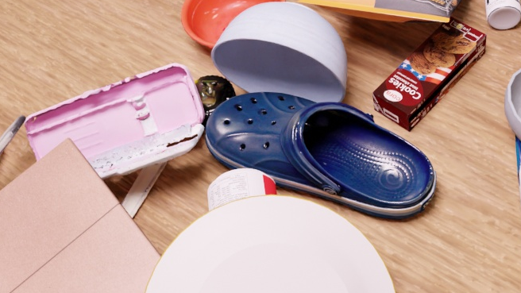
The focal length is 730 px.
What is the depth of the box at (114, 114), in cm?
77.3
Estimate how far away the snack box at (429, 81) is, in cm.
82.4
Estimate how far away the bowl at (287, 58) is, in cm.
78.6
